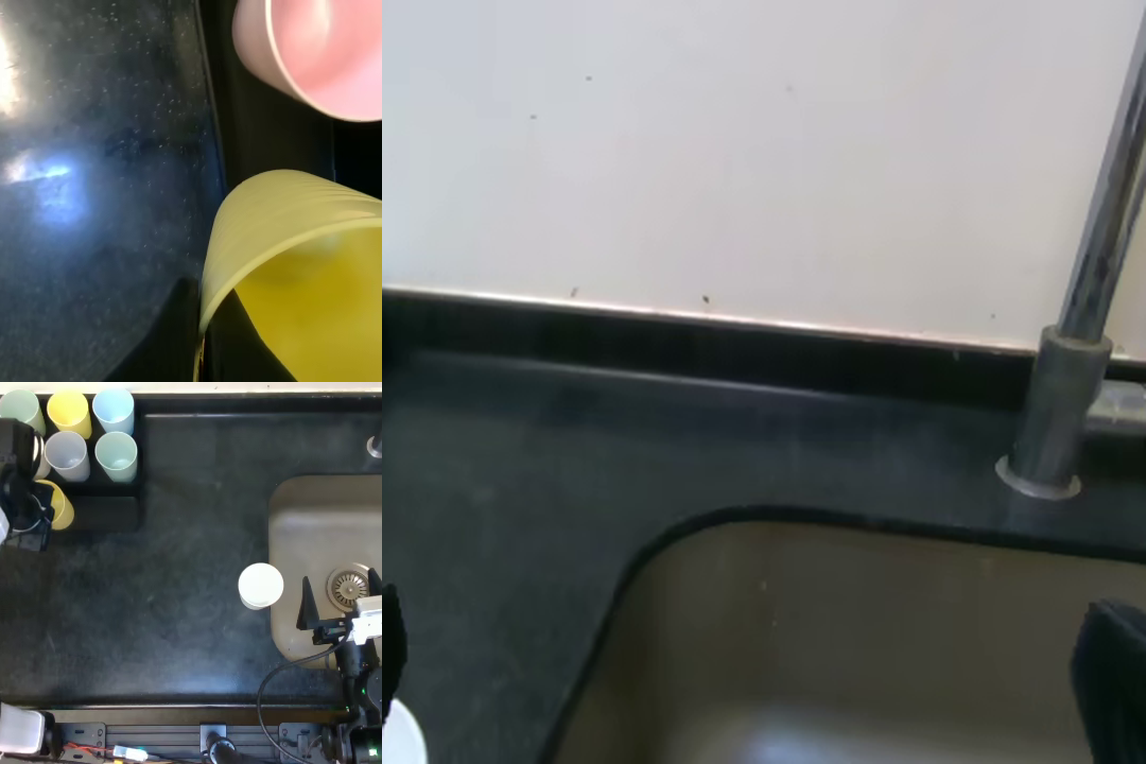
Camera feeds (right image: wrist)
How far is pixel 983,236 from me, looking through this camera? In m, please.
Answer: 0.462 metres
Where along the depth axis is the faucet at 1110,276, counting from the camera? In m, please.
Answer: 0.362 metres
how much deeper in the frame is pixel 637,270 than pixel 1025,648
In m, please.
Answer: 0.150 metres
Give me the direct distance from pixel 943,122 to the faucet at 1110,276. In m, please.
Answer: 0.147 metres
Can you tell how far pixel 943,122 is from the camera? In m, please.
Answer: 0.436 metres
